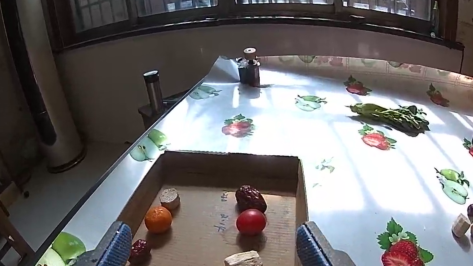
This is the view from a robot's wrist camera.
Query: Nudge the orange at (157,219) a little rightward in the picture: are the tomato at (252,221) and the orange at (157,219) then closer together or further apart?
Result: closer together
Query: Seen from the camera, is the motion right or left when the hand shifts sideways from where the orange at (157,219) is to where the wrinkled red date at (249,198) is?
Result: right
